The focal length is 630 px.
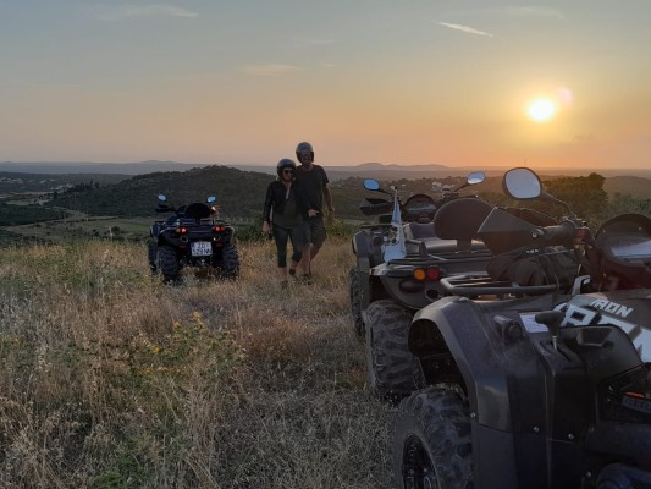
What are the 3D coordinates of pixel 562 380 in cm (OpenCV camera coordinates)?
(72, 41, 190)

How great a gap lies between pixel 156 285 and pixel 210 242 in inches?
74.8

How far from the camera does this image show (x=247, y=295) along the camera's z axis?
8.11 m

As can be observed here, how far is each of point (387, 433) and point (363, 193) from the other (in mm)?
30358

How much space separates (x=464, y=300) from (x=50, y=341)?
11.9 ft

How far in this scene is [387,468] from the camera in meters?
3.30

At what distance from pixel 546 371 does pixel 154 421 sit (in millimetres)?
2464

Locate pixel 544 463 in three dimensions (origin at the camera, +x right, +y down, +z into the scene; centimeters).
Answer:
(68, 68, 194)

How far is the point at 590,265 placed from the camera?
7.68 feet

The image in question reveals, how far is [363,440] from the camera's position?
362 cm

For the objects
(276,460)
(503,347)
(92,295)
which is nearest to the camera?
(503,347)

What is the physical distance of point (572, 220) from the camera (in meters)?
2.49

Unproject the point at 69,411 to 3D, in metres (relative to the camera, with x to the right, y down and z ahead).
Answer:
(-1.65, 1.07, 4.03)

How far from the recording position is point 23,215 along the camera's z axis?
26.1 meters

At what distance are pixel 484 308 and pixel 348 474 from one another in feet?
4.73

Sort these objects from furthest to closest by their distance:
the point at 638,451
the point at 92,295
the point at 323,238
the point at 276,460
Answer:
the point at 323,238, the point at 92,295, the point at 276,460, the point at 638,451

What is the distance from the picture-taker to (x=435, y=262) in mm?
3975

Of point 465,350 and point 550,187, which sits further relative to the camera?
point 550,187

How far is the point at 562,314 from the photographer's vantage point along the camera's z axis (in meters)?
1.99

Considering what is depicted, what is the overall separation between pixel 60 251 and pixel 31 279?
305 centimetres

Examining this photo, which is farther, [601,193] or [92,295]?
[601,193]

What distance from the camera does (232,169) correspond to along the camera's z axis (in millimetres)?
53219
